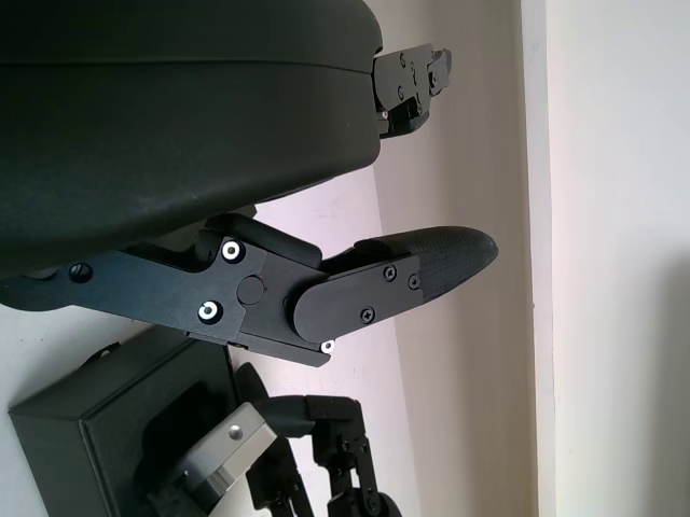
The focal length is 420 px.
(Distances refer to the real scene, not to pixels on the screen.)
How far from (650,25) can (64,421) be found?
59.4 cm

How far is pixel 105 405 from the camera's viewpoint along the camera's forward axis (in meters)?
0.140

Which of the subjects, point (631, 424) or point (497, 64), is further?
point (631, 424)

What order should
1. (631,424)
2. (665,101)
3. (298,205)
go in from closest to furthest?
(298,205), (665,101), (631,424)

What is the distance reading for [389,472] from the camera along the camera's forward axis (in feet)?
1.962

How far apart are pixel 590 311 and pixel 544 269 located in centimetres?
10.0

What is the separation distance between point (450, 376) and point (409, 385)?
0.065 meters

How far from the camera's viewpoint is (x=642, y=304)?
0.542 meters

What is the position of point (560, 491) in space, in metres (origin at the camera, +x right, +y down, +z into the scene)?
(0.349, 0.383, 0.677)

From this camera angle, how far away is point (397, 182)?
554mm

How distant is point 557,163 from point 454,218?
138mm

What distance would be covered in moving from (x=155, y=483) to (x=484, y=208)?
47.7 cm

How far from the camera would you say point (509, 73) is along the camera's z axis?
18.49 inches

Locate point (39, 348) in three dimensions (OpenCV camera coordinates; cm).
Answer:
(-11.4, 3.5, 15.6)

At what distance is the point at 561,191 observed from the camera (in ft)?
1.706

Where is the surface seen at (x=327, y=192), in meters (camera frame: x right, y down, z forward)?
(-0.017, -0.061, 0.415)

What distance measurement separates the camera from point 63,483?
0.148 metres

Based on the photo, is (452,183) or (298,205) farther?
(452,183)

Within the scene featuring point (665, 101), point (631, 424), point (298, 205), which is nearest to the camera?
point (298, 205)

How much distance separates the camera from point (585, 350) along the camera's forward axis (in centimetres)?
58.3

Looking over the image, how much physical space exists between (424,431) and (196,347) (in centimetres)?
59.5

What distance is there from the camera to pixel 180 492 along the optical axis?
0.152 metres

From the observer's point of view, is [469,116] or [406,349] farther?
[406,349]
